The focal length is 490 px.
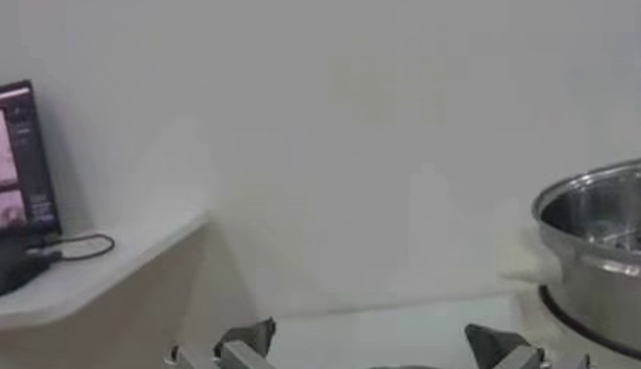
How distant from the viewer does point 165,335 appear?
0.867 m

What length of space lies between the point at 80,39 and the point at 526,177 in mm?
732

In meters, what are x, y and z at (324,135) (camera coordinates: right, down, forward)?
(0.008, -0.074, 0.759)

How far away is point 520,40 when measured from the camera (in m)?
0.678

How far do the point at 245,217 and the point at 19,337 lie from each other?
51.3cm

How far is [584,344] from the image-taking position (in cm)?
33.0

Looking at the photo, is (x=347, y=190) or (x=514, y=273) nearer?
(x=514, y=273)

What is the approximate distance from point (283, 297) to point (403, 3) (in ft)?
1.610

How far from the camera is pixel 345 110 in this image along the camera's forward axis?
746 millimetres

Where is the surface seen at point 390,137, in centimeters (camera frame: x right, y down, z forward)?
(10.6, -7.0, 73.8)

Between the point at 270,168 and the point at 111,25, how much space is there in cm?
33.6

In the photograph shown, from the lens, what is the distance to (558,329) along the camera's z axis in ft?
1.174

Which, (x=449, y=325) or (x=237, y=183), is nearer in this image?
(x=449, y=325)

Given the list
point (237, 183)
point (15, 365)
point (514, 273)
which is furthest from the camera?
point (15, 365)

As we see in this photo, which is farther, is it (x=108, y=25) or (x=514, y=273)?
(x=108, y=25)

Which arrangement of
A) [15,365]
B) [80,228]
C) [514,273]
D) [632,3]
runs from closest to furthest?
1. [514,273]
2. [632,3]
3. [80,228]
4. [15,365]

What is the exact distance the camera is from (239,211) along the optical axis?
807 mm

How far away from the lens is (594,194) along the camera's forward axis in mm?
475

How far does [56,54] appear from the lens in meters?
0.837

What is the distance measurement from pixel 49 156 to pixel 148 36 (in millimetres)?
278

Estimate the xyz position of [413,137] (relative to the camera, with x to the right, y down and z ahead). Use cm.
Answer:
(14.1, -7.0, 73.0)

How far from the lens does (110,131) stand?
0.837 metres

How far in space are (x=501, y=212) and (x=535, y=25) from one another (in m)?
0.266
